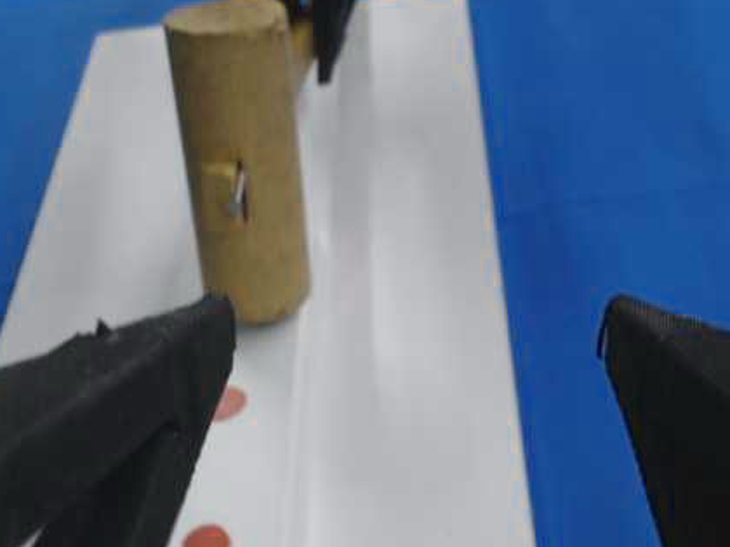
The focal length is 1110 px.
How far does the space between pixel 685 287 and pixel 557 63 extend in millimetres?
174

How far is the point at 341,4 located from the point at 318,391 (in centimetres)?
15.7

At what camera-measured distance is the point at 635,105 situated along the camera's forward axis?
21.28 inches

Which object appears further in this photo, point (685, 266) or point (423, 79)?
point (423, 79)

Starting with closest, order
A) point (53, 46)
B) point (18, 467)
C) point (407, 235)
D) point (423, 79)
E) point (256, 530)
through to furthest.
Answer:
point (18, 467) → point (256, 530) → point (407, 235) → point (423, 79) → point (53, 46)

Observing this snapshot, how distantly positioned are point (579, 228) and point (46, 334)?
23.6cm

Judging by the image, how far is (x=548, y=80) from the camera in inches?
22.24

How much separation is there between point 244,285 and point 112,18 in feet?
1.06

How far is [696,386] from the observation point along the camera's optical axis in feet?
0.40

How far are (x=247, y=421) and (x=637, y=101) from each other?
0.26 meters

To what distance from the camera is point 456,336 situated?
0.44 m

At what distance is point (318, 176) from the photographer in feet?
1.74

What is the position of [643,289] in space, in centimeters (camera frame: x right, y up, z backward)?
(11.5, -0.6, -45.1)

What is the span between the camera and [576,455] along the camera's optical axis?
1.303 ft

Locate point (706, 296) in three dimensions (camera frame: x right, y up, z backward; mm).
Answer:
(138, -9, -443)

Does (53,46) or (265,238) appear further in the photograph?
(53,46)

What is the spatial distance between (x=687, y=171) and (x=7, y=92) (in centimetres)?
38.1

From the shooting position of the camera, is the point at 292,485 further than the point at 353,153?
No

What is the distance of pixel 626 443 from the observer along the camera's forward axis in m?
0.40

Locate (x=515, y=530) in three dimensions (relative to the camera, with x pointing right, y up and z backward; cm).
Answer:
(5.1, -8.7, -37.2)

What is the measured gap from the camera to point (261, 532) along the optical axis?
369 mm

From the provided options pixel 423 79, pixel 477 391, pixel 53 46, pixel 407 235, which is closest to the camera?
pixel 477 391

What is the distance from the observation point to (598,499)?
38.2 cm
